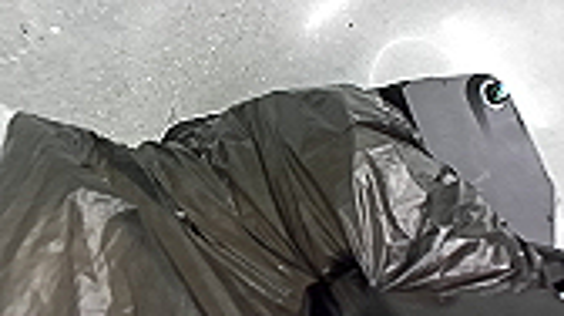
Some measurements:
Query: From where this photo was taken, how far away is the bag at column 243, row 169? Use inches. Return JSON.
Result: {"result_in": 6.1}
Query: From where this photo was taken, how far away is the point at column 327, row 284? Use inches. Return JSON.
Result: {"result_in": 4.9}
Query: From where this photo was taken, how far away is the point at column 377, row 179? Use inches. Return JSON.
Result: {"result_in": 5.1}
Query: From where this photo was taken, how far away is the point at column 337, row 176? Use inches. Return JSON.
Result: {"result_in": 5.0}
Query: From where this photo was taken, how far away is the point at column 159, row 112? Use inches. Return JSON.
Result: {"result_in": 28.6}
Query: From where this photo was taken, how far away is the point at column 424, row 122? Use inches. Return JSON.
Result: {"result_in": 21.5}
